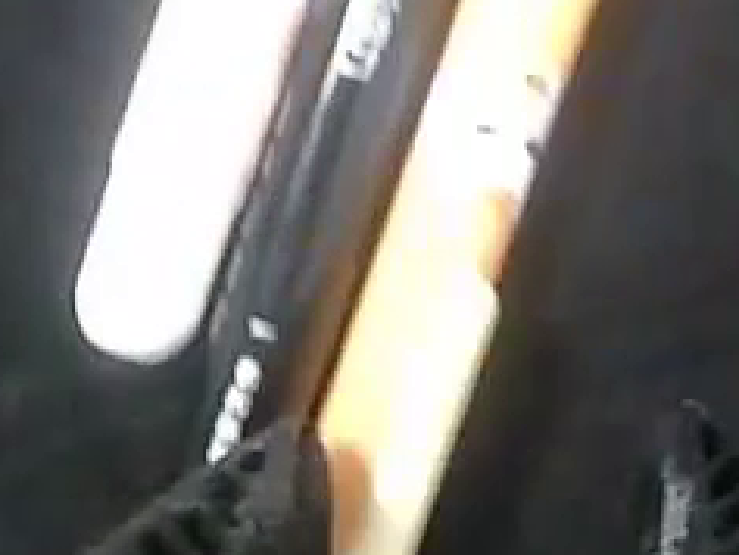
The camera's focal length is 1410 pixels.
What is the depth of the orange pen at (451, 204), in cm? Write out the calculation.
Real size ≈ 1.2 cm
Endpoints: (396, 186), (514, 225)
Size in the image = √((514 − 396)² + (225 − 186)²) = 124 px
Distance from the camera = focal length × real size / size in the image = 1410 × 1.2 / 124 = 13.6 cm
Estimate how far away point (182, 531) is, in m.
0.111
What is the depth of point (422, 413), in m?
0.129
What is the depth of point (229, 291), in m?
0.134
